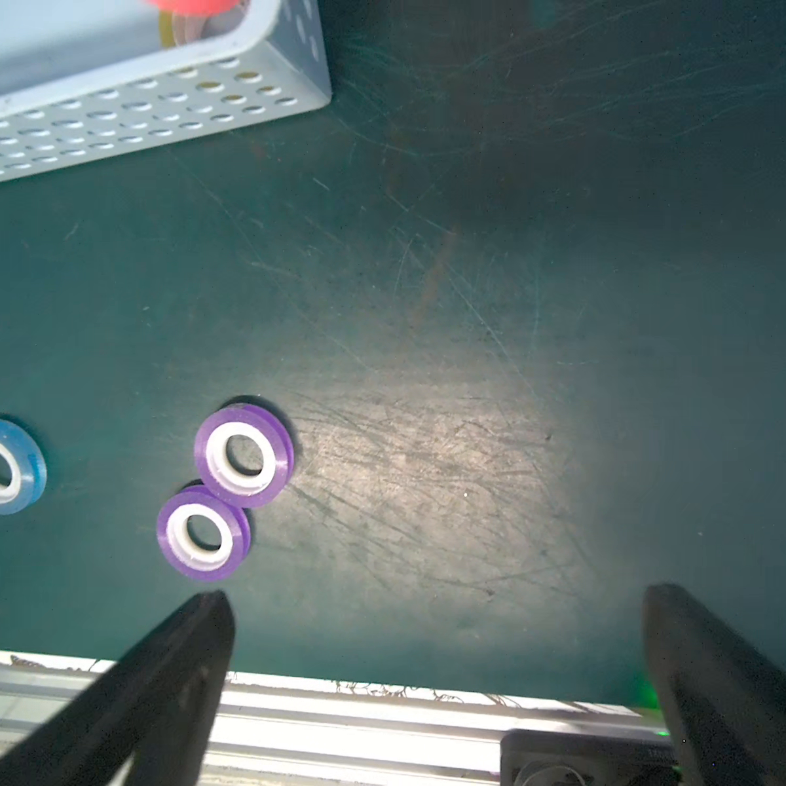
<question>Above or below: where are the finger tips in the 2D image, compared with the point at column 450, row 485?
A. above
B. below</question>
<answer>B</answer>
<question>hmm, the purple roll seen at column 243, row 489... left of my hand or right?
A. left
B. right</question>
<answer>A</answer>
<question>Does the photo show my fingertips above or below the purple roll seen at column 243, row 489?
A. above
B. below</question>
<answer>B</answer>
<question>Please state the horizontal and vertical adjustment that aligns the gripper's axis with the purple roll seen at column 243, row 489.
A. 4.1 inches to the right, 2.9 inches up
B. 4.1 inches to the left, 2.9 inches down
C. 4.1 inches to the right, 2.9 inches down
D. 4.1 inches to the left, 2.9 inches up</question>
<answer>B</answer>
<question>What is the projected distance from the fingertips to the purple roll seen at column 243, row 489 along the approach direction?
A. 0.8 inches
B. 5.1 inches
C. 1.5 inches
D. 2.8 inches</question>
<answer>B</answer>
